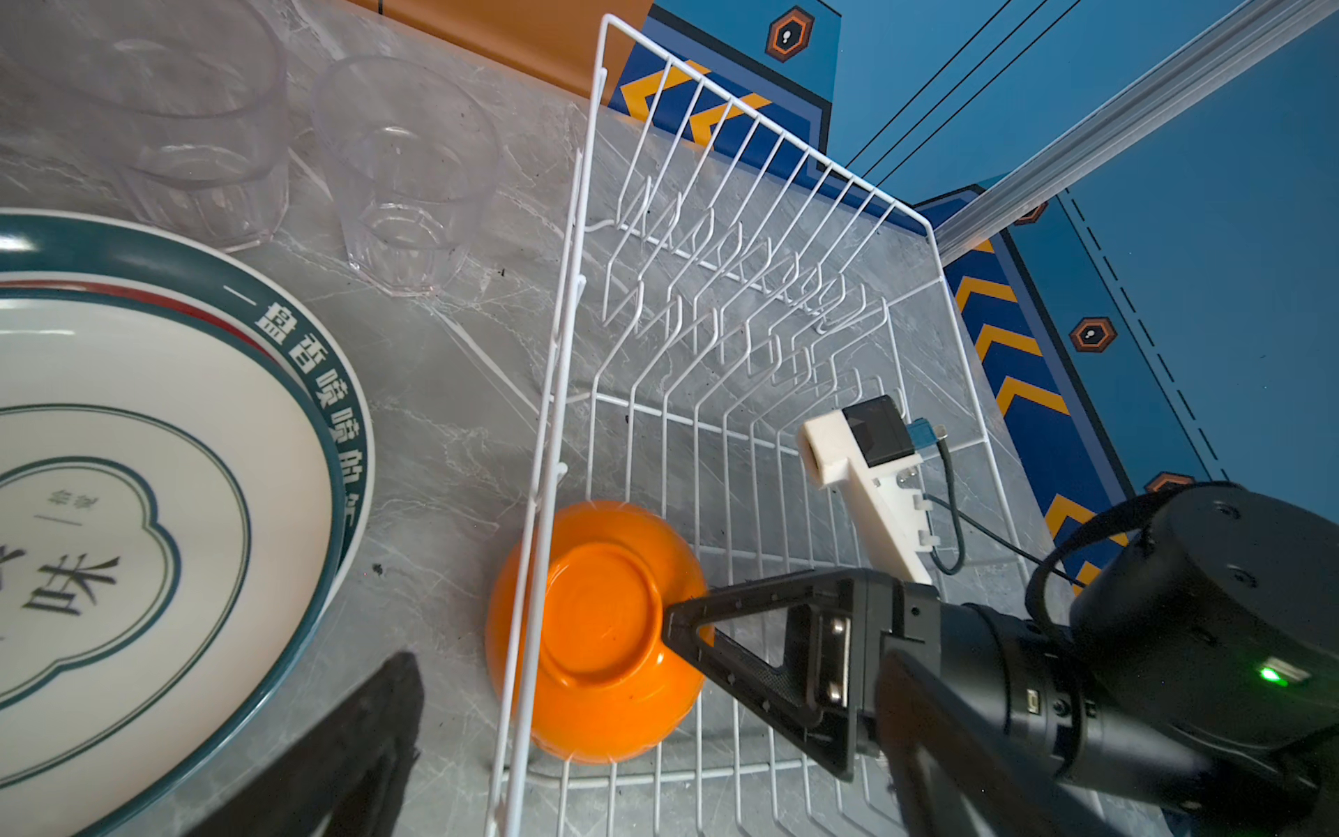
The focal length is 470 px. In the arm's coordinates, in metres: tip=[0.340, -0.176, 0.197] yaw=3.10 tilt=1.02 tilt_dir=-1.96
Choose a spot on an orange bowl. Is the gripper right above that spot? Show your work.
Orange bowl: at (601, 629)
Where the gripper would land: (538, 675)
Error right in the image ≈ 0.039 m
Error up in the image ≈ 0.016 m
Image right, in the arm's axes = (cos(yaw), sin(yaw)) = (cos(3.10), sin(3.10)) = (-0.999, 0.042)
Image up, in the arm's axes = (-sin(yaw), cos(yaw)) = (-0.042, -0.999)
Move = error right × image right + error up × image up = 0.039 × (-0.999, 0.042) + 0.016 × (-0.042, -0.999) = (-0.040, -0.014) m
Goal = tip + move = (0.340, -0.176) + (-0.040, -0.014) = (0.300, -0.190) m
Length of the move = √((-0.040)² + (-0.014)²) = 0.042 m
Lined up (within 0.02 m)? 0.042 ≥ 0.02, so no
